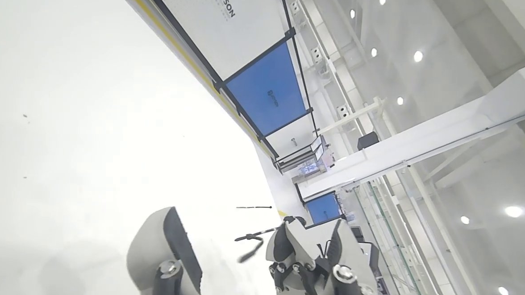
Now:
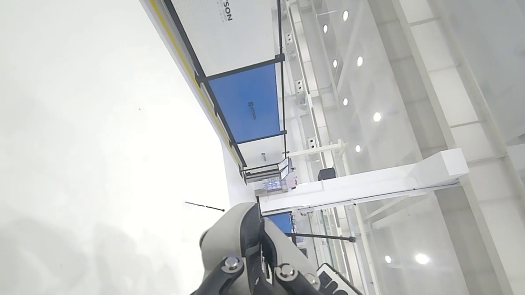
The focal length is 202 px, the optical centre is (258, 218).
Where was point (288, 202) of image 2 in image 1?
[329, 182]
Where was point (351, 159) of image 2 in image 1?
[394, 115]
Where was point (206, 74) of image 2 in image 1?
[223, 78]
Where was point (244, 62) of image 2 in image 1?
[255, 51]
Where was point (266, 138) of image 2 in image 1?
[292, 122]
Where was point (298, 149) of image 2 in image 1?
[329, 123]
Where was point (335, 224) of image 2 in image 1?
[388, 193]
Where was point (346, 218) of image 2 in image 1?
[400, 183]
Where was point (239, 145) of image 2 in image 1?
[268, 137]
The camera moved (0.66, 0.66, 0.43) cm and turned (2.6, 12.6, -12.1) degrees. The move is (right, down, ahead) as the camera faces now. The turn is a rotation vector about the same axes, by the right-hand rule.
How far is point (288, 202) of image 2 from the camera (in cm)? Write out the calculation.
Same point in image 1: (329, 182)
Lens distortion: small
With the camera's turn undone = (329, 182) rotated by (-2.6, -12.6, 12.1) degrees = (287, 203)
Disparity in x = 287 - 288 = -1 px, too small to triangulate
Depth by eye: about 455.5 cm
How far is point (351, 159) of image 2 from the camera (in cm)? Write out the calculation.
Same point in image 1: (394, 115)
Lens distortion: small
With the camera's turn undone = (394, 115) rotated by (-2.6, -12.6, 12.1) degrees = (350, 160)
Disparity in x = 350 - 351 = -1 px, too small to triangulate
Depth by eye: about 487.8 cm
